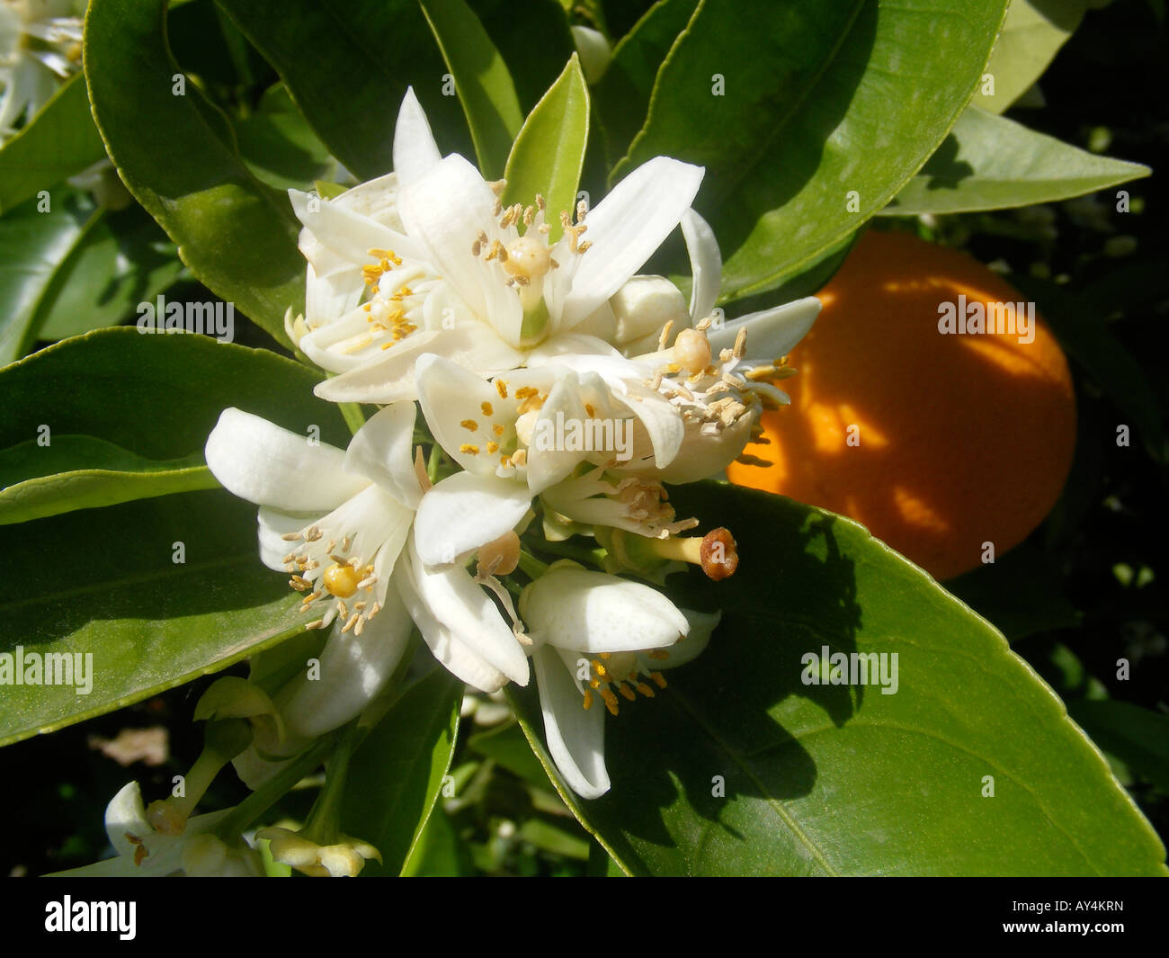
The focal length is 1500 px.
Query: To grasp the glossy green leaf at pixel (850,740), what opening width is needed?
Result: About 4.1 cm.
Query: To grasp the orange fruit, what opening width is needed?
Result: About 5.0 cm.
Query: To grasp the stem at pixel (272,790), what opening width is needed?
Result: About 0.3 cm.
